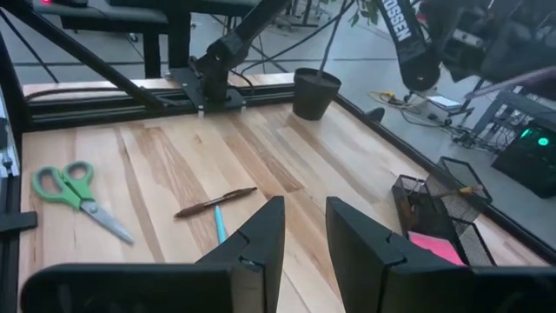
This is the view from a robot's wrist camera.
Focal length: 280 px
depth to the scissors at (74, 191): 402mm
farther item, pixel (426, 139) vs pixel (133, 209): pixel (426, 139)
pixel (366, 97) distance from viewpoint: 3216mm
